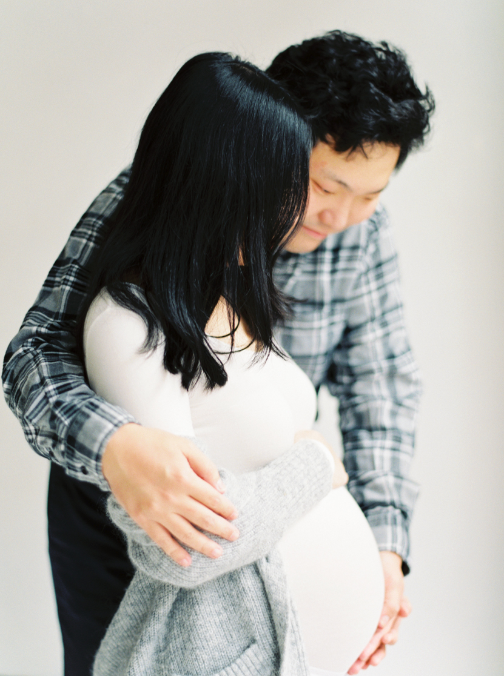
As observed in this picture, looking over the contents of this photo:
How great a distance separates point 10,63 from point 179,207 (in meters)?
0.95

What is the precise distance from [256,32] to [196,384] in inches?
39.8

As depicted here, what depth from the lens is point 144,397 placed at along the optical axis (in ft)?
2.14

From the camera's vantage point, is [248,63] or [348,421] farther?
[348,421]

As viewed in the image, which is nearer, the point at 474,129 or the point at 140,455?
the point at 140,455

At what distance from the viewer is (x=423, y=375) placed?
58.8 inches

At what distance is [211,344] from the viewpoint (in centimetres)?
71

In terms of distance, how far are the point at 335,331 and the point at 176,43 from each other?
0.81m

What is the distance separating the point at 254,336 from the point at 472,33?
104cm

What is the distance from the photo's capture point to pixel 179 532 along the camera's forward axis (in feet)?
2.03

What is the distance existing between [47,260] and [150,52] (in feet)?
1.95

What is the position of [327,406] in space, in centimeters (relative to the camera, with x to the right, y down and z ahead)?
(21, 19, 153)

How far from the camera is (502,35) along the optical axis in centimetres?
130

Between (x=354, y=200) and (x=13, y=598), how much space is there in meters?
1.54

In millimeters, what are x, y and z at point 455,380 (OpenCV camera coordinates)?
(561, 118, 1487)

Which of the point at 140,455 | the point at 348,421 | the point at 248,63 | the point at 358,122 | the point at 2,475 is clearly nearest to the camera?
the point at 140,455

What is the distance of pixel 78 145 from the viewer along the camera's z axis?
1.37 m

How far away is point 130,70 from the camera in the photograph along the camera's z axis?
1.33 m

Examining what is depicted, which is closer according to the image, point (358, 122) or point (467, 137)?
point (358, 122)

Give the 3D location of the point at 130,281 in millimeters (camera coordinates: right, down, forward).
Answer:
(-157, -73, 694)

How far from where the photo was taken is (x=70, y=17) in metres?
1.29

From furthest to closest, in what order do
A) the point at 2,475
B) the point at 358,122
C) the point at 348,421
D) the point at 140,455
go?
the point at 2,475 → the point at 348,421 → the point at 358,122 → the point at 140,455

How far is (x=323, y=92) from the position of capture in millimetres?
923
